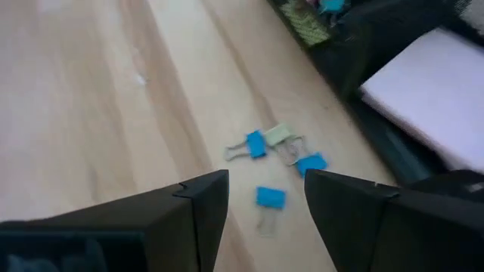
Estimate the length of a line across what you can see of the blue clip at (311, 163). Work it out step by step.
Physical size: about 1.6 cm
Edges: (297, 169), (323, 159)
Size in pixels = sqrt((323 - 297)^2 + (169 - 159)^2) = 28 px
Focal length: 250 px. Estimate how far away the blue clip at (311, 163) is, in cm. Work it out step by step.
Depth = focal length * physical size / size in pixels = 250 * 1.6 / 28 = 14.3 cm
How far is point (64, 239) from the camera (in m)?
0.04
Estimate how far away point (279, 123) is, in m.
0.15
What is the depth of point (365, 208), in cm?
6.5
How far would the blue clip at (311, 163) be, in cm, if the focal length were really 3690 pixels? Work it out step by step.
Depth = focal length * physical size / size in pixels = 3690 * 1.6 / 28 = 210.9 cm
